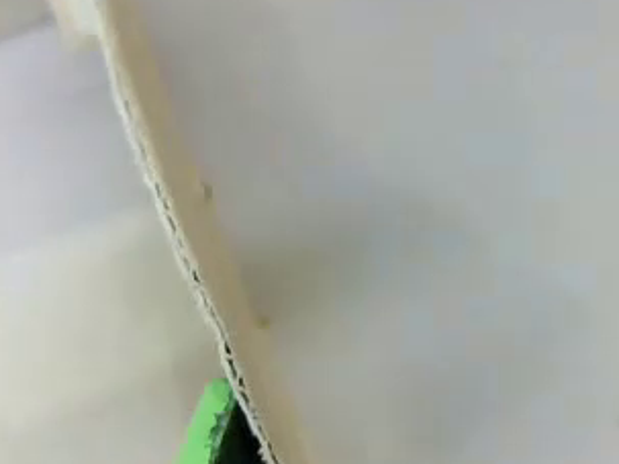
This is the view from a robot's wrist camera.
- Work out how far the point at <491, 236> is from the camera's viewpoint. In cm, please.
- 36 centimeters or so.
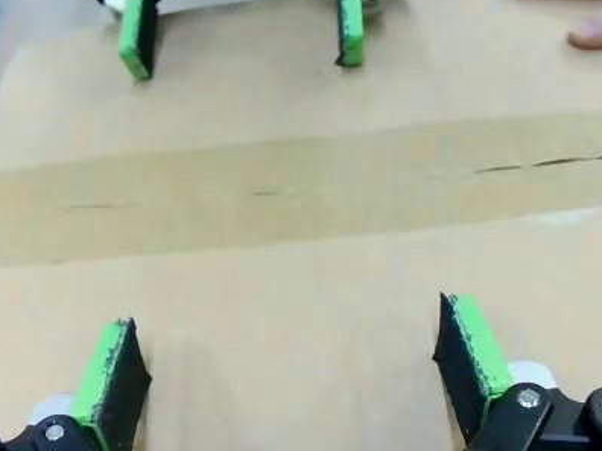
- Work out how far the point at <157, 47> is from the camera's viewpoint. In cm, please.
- 24 centimeters or so.
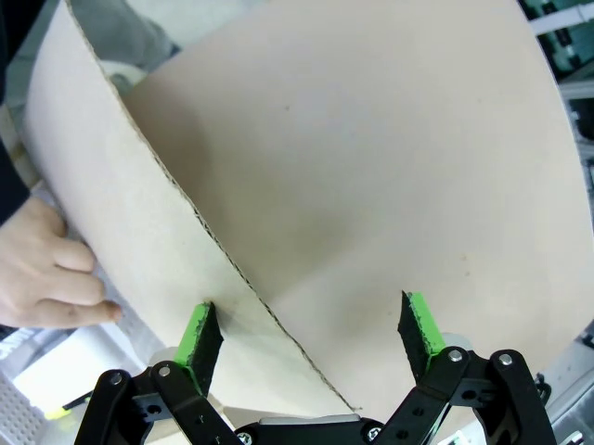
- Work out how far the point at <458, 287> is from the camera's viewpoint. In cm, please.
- 34 centimeters or so.
